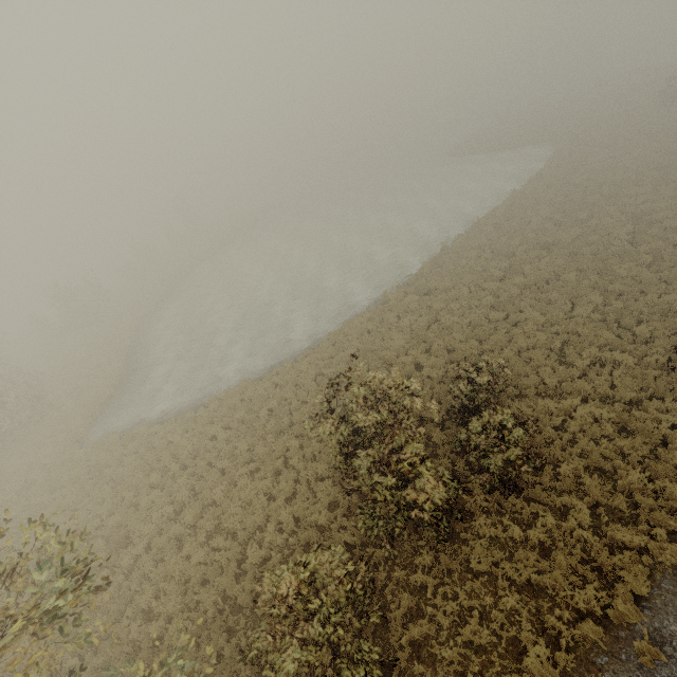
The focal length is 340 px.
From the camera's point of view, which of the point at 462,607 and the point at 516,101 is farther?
the point at 516,101

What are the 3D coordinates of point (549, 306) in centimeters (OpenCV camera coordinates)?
(1044, -160, 1675)

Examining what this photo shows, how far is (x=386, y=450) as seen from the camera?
912 cm

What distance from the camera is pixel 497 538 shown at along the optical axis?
9.70m

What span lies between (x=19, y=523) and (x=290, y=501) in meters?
13.6

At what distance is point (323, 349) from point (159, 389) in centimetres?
1217

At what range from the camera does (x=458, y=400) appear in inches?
457

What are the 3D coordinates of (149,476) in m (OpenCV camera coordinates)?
(-8.89, 6.50, 15.93)

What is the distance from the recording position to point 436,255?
25.0 metres

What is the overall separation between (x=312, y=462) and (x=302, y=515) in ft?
7.53

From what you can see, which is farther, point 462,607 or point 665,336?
point 665,336

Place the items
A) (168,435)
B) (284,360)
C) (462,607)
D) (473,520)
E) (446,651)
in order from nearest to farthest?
(446,651) → (462,607) → (473,520) → (168,435) → (284,360)

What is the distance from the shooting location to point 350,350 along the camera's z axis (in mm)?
18547

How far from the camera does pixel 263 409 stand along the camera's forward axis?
16766 millimetres

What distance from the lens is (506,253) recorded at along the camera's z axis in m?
21.7

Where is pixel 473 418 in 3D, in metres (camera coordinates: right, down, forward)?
(4.37, 2.59, 10.96)

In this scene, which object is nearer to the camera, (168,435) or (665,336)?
(665,336)

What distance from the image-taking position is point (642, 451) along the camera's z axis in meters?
10.1

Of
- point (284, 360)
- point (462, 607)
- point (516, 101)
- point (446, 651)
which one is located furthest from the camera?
point (516, 101)

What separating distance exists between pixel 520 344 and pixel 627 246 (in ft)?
32.1
